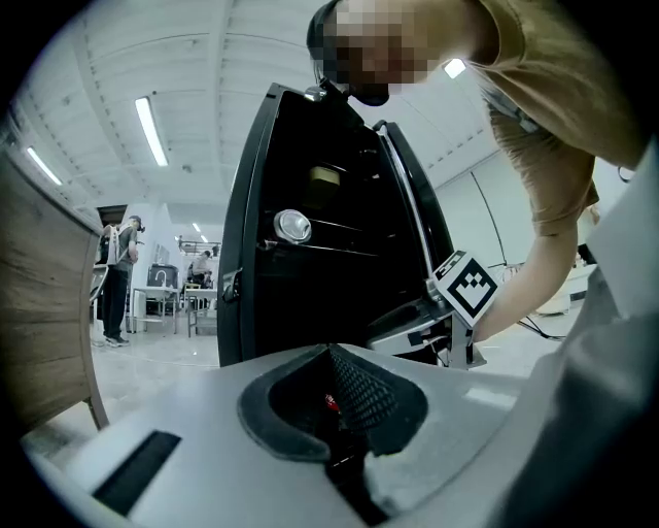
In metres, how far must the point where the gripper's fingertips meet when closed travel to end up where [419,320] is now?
0.125

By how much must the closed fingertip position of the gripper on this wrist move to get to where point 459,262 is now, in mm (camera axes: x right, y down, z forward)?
(139, -56, 37)

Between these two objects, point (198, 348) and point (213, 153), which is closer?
point (198, 348)

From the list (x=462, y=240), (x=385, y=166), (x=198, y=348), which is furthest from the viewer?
(x=462, y=240)

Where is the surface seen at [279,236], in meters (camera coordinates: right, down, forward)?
(-0.073, -0.040, 0.219)

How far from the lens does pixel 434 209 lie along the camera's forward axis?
1.016ft

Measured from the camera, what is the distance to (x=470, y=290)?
13.1 cm

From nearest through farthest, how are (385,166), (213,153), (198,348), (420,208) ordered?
(420,208)
(385,166)
(198,348)
(213,153)

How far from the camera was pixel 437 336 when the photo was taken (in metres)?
0.165

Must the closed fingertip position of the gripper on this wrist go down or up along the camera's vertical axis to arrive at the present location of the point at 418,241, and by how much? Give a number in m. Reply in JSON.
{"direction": "up", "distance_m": 0.105}

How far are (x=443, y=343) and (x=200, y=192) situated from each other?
4324mm

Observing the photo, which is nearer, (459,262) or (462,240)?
(459,262)

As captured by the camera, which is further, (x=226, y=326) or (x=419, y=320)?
(x=419, y=320)

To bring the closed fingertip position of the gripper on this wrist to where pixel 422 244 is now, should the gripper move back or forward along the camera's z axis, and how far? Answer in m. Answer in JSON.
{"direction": "forward", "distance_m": 0.212}

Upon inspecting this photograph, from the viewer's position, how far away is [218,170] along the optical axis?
7.232 feet

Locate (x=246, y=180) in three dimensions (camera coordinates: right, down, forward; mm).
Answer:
(-105, -106, 170)

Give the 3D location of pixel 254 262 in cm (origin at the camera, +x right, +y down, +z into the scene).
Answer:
(-7.8, -0.2, 15.3)

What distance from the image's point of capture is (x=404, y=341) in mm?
174

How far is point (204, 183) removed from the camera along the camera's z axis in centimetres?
254.3

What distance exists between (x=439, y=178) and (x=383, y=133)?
346.1 cm

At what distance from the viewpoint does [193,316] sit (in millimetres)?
2296

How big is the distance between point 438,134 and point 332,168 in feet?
10.335

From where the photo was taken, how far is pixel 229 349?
0.400 ft

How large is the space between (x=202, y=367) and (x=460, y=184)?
4.790 m

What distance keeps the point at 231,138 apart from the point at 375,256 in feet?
9.970

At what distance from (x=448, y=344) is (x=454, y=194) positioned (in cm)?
379.5

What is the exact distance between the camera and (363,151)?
0.433 meters
